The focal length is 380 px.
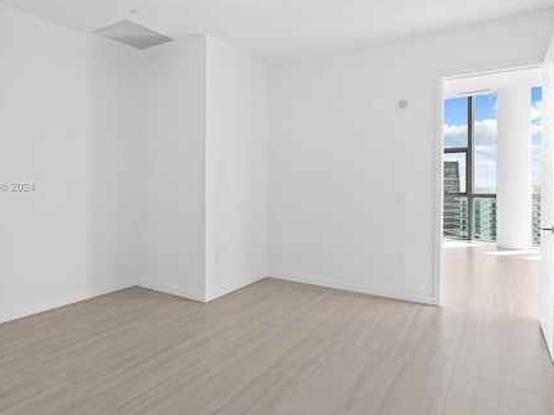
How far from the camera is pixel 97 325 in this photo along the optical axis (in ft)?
10.6

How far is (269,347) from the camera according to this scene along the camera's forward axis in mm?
2844

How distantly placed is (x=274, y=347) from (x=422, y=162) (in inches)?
88.8

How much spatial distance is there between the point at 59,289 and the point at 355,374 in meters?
2.88

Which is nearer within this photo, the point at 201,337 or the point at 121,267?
the point at 201,337

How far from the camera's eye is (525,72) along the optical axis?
363 centimetres

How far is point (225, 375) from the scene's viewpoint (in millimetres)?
2438

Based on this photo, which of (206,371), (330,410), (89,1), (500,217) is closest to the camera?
(330,410)

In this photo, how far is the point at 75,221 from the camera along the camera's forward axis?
12.5 feet

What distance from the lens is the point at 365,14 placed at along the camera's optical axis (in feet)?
10.5

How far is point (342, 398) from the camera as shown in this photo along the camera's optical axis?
2176 mm

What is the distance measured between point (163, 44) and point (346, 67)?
6.59ft

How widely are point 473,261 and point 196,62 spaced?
15.8ft

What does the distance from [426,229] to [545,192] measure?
114cm

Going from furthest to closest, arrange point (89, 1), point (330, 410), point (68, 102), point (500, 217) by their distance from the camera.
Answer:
point (500, 217) → point (68, 102) → point (89, 1) → point (330, 410)

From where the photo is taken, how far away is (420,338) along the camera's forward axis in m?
2.97

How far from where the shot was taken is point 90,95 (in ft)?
12.6

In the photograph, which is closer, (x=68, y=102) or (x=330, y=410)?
(x=330, y=410)

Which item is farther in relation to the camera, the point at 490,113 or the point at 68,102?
the point at 490,113

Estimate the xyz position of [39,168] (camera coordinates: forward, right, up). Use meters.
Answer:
(3.50, -2.18, 0.36)

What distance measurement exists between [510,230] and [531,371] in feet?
16.6

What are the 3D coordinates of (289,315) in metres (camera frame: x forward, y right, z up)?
(3.50, 0.12, -0.97)

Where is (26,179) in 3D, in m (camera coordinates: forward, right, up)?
(3.40, -2.23, 0.26)
